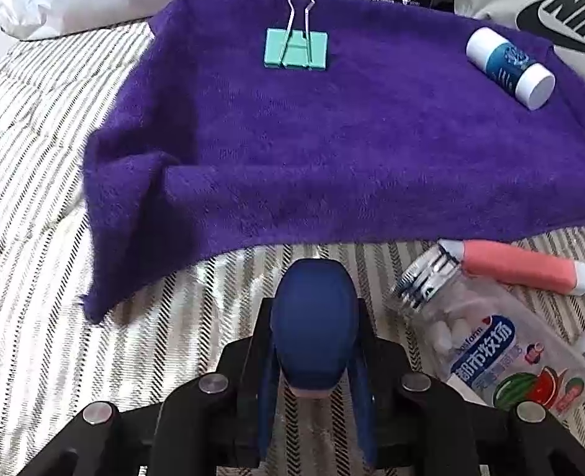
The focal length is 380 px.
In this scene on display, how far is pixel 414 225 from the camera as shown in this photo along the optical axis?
15.3 centimetres

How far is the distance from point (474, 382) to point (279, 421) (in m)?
0.07

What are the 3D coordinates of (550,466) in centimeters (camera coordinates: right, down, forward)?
(4.6, 4.3, 4.8)

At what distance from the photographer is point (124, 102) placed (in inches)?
6.04

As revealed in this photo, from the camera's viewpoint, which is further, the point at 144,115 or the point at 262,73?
the point at 262,73

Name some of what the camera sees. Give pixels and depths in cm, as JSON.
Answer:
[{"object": "mint metal binder clip", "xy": [298, 46], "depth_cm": 23.2}, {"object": "fluffy purple towel", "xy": [349, 142], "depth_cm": 19.6}, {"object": "white-capped blue tube", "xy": [510, 68], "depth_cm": 23.5}, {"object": "striped quilt", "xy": [8, 310], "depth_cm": 12.8}]

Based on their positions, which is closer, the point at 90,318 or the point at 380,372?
the point at 380,372

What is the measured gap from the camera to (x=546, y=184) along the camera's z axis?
0.14m

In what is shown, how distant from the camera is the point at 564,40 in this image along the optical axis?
0.842 feet

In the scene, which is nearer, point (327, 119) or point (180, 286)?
point (180, 286)

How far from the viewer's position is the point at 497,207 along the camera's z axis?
14.7 cm

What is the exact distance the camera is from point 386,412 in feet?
0.23

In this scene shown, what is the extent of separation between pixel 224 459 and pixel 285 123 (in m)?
0.17

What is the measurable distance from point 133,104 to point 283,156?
0.08m

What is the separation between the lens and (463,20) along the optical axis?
265 mm

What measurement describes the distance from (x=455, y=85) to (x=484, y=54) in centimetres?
4.8

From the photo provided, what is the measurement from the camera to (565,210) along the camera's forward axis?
0.16m

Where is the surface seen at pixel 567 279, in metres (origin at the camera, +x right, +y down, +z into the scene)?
(0.130, 0.022, 0.146)
